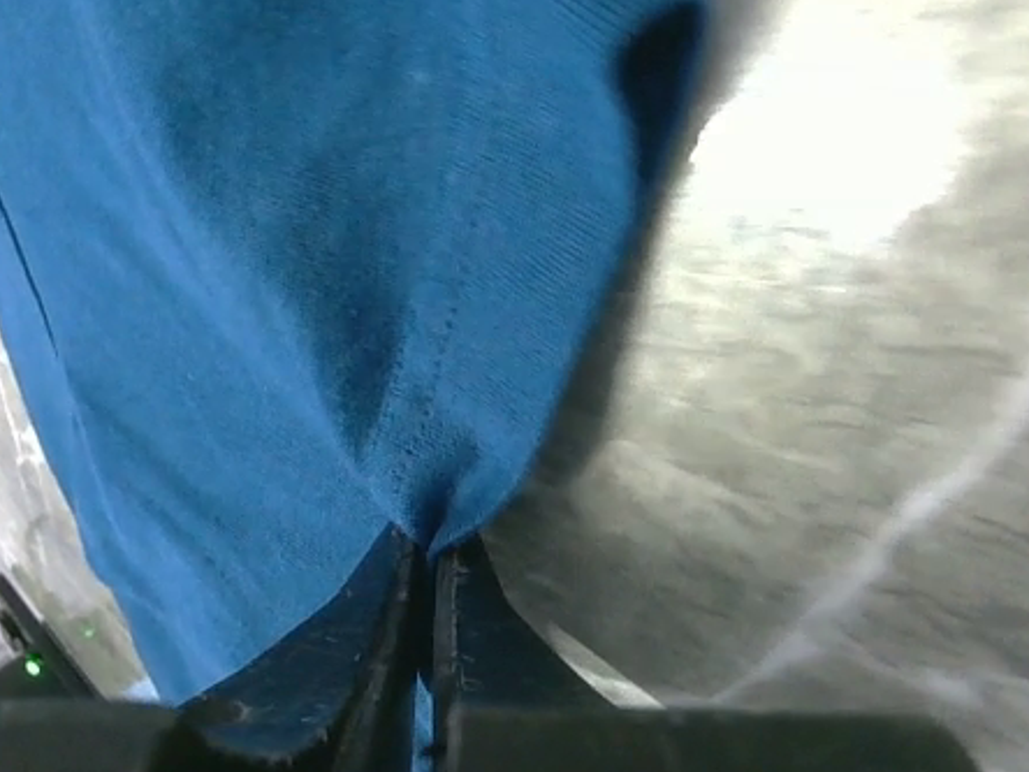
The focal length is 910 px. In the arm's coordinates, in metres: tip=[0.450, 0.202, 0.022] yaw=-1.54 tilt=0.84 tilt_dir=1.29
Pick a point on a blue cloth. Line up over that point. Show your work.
Blue cloth: pixel (290, 158)
Spot straight below the gripper: (435, 538)
Error right in the picture: about -0.023 m
Error up in the picture: about 0.059 m
Picture right, in the arm's axes = (cos(yaw), sin(yaw)) = (cos(-1.54), sin(-1.54)) = (0.031, -1.000)
Picture up, in the arm's axes = (-sin(yaw), cos(yaw)) = (1.000, 0.031)
Move = error right * picture right + error up * picture up = -0.023 * (0.031, -1.000) + 0.059 * (1.000, 0.031) = (0.058, 0.025) m
Target = tip + move = (0.450, 0.202) + (0.058, 0.025) = (0.508, 0.227) m
Distance to move = sqrt(0.058^2 + 0.025^2) = 0.063 m
Lined up already (within 0.02 m)? 0.063 >= 0.02, so no
